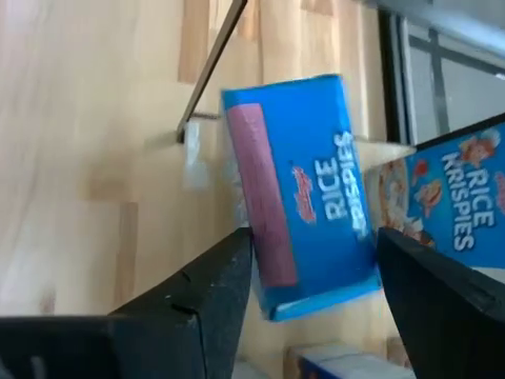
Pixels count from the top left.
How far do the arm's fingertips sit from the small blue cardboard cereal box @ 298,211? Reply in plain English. The distance separating the small blue cardboard cereal box @ 298,211 from the fingertips is 0.6 inches.
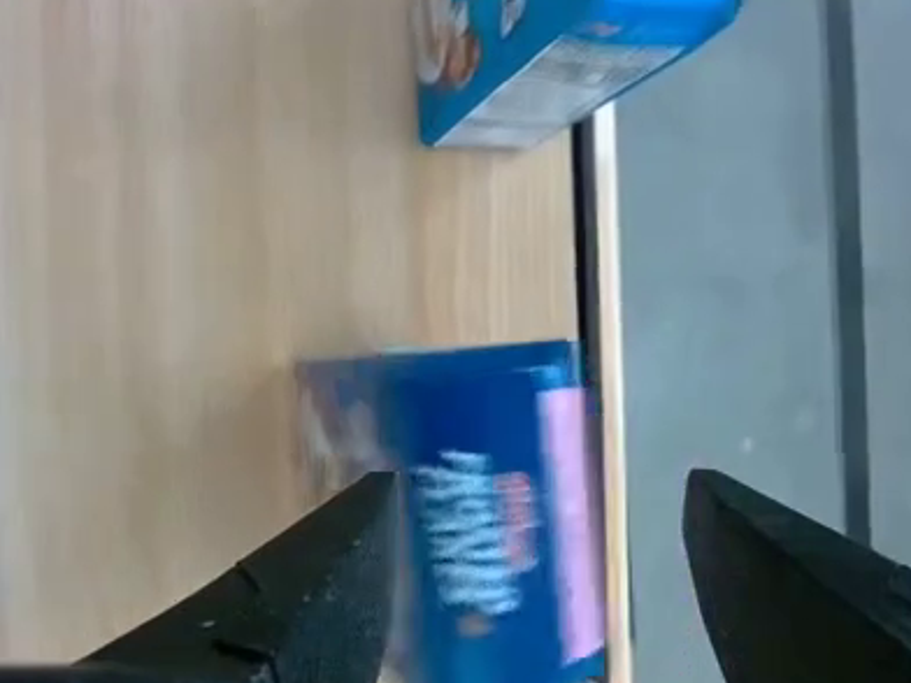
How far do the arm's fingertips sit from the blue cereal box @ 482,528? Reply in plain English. The distance separating the blue cereal box @ 482,528 from the fingertips is 1.5 inches.
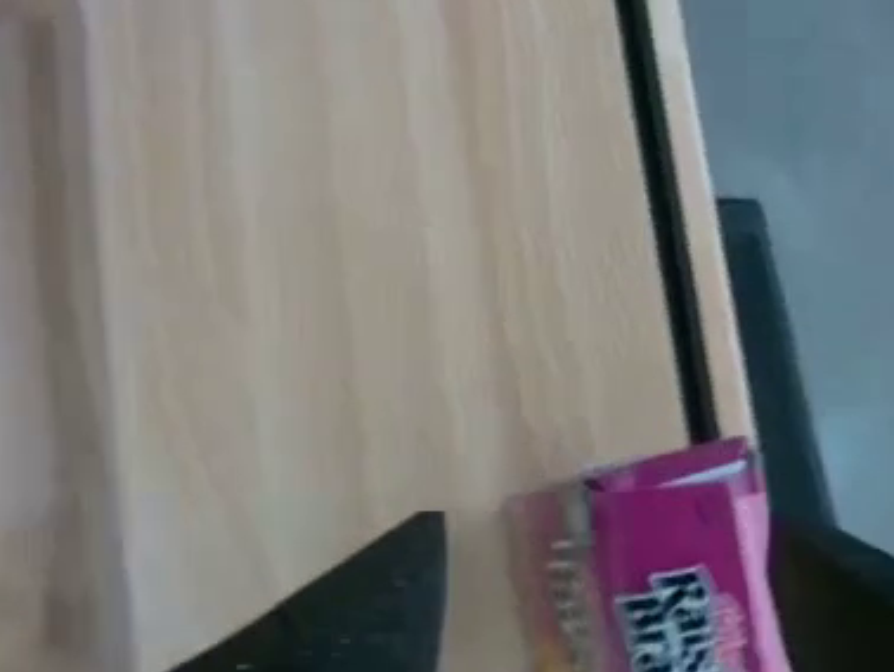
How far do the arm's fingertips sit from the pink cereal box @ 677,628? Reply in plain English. The distance separating the pink cereal box @ 677,628 from the fingertips is 1.8 inches.
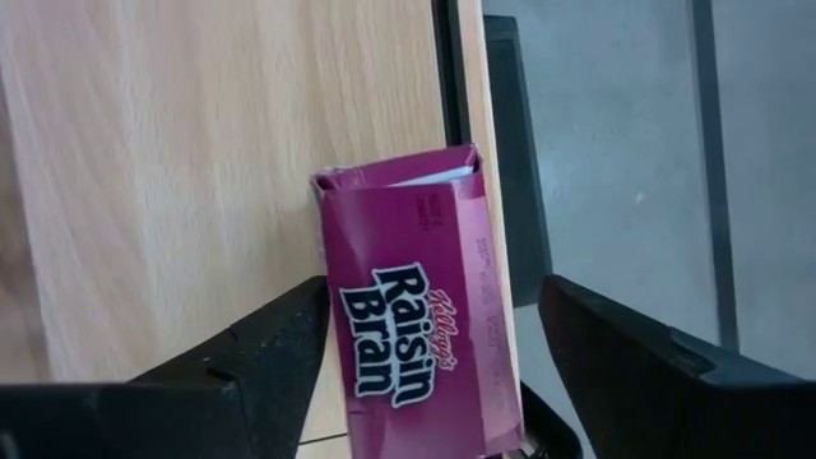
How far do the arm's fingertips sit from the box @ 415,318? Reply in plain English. The distance separating the box @ 415,318 from the fingertips is 0.9 inches.
